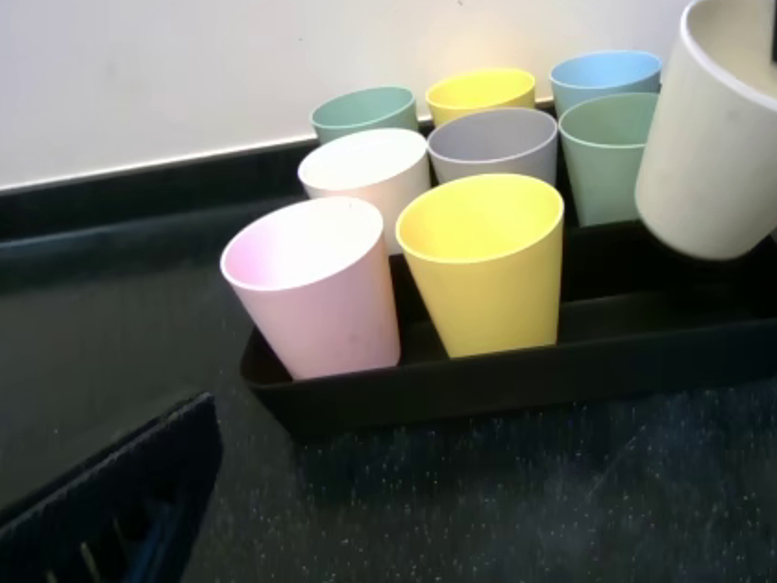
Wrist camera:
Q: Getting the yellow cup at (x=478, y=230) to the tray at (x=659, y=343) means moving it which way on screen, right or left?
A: Right.
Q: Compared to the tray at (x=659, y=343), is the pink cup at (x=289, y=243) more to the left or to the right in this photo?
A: Left.
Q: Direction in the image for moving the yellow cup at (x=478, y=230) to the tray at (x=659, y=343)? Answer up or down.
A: Down.
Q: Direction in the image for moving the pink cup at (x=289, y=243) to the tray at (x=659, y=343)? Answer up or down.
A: Down.
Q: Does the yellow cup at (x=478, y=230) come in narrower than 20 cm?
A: Yes.
